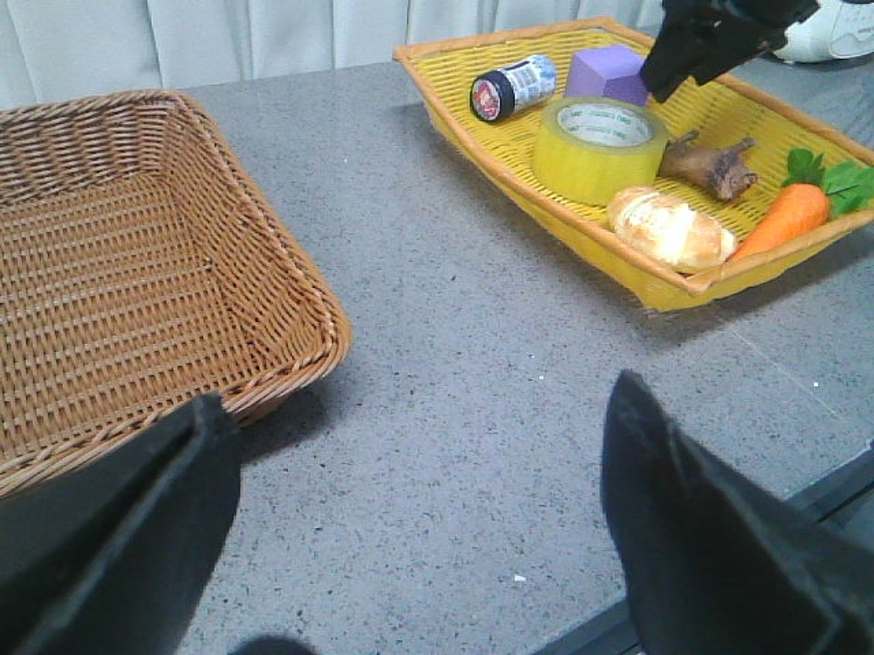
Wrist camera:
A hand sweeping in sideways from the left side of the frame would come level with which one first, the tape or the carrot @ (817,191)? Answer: the tape
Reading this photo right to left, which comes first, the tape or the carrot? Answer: the carrot
